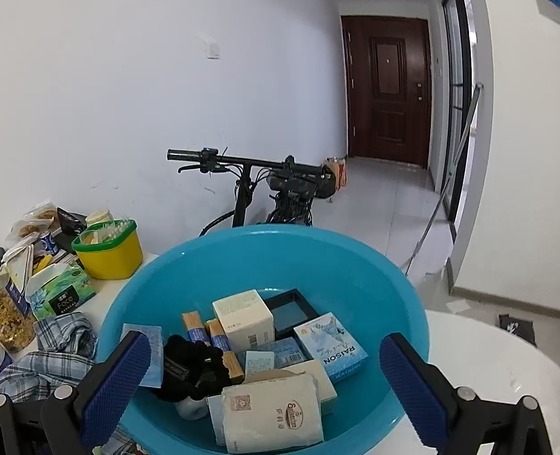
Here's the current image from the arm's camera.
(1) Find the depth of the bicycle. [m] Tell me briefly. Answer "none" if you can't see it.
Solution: From the viewpoint of this photo, the bicycle is 0.867 metres away.
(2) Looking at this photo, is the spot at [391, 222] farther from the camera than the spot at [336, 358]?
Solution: yes
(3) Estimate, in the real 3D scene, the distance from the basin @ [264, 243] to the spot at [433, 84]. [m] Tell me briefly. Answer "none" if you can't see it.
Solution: Going straight from the basin @ [264, 243] to the spot at [433, 84] covers 3.801 metres.
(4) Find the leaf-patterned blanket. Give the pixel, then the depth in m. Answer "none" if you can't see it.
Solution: none
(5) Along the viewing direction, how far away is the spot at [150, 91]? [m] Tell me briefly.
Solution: In camera coordinates, the spot at [150, 91] has a depth of 0.842 metres.
